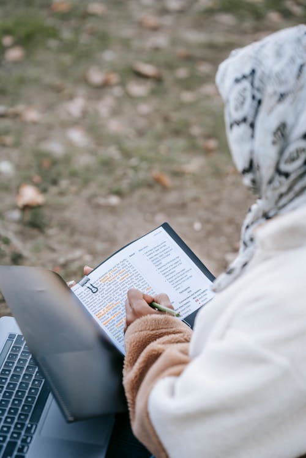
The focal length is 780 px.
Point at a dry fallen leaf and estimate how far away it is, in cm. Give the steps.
Location: (101, 77)
Edge pixels: (84, 75), (119, 80)
Size in pixels = √((119 - 84)² + (80 - 75)²) = 35 px
Real size ≈ 11.0 cm
Distance from the camera = focal length · real size / size in pixels = 780 · 11.0 / 35 = 245.1 cm
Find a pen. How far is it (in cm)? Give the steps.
Location: (164, 308)
Edge pixels: (149, 303), (179, 314)
Size in pixels = √((179 - 149)² + (314 - 303)²) = 32 px
Real size ≈ 5.5 cm
Distance from the camera = focal length · real size / size in pixels = 780 · 5.5 / 32 = 134.1 cm
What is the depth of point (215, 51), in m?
2.643
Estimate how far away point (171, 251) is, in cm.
142.4
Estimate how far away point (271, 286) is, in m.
1.056
